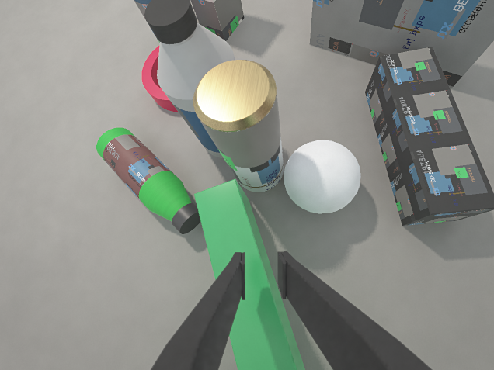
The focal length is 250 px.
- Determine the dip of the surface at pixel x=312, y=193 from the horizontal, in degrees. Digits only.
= 48
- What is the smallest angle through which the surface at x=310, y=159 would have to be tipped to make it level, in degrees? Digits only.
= 22
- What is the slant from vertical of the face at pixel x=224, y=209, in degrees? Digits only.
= 90
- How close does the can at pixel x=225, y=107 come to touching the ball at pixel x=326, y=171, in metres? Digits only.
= 0.005
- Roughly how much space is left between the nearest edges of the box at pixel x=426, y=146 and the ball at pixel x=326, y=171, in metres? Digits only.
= 0.037
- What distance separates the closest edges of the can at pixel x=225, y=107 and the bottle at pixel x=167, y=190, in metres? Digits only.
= 0.048
